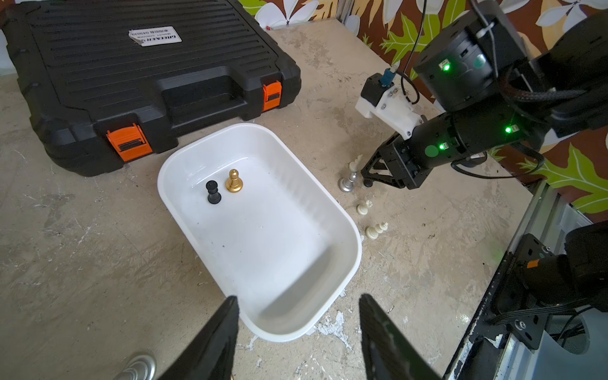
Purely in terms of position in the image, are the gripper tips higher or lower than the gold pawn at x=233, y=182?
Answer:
In the image, the gripper tips appear lower than the gold pawn at x=233, y=182.
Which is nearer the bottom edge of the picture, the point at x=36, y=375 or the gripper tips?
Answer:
The point at x=36, y=375 is closer to the bottom edge than the gripper tips.
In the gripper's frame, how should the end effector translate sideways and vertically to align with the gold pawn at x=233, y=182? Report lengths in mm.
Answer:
Move the gripper 101 millimeters to the left and 50 millimeters down.
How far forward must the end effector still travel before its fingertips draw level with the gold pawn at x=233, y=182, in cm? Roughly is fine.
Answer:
The gold pawn at x=233, y=182 is 22 centimeters ahead.
